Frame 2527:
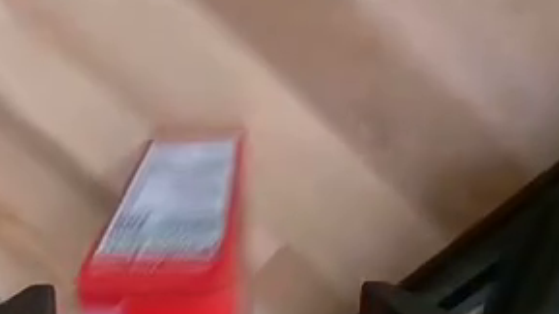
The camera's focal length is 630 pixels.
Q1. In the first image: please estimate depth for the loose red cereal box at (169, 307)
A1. Roughly 16.7 cm.

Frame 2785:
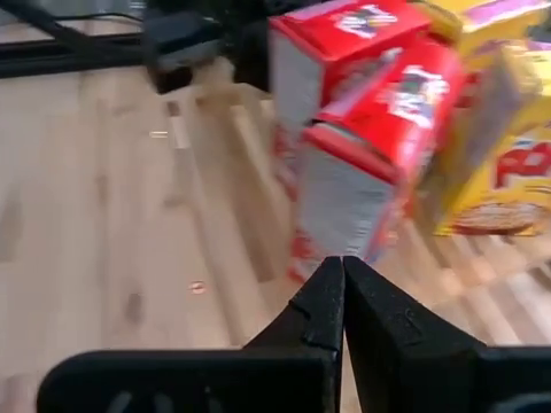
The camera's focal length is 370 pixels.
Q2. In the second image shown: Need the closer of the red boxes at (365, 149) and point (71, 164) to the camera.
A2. Closer: the red boxes at (365, 149)

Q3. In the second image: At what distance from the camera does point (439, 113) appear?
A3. That's 14.0 cm.

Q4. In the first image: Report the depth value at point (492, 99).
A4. Roughly 27.5 cm.

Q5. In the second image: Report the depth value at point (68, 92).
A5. Close to 62.1 cm.

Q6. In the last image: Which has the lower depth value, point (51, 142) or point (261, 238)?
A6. The closer one is point (261, 238).

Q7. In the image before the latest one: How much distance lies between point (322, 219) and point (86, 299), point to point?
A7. My estimate is 14.8 cm.

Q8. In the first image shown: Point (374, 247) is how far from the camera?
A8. Depth: 30.0 cm.

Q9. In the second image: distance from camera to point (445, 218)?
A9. Close to 23.3 cm.

